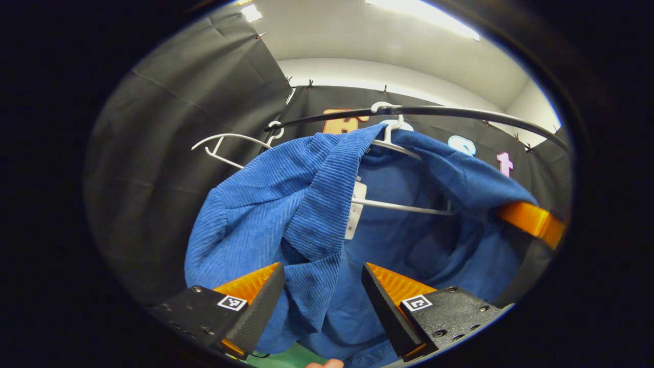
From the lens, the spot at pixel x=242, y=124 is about 761 millimeters away.
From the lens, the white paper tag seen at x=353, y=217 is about 213 millimeters away.
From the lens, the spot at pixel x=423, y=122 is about 730 millimeters away.
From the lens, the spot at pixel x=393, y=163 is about 219 millimeters away.
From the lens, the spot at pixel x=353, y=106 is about 867 millimeters away.
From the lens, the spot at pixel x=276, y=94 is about 904 millimeters away.
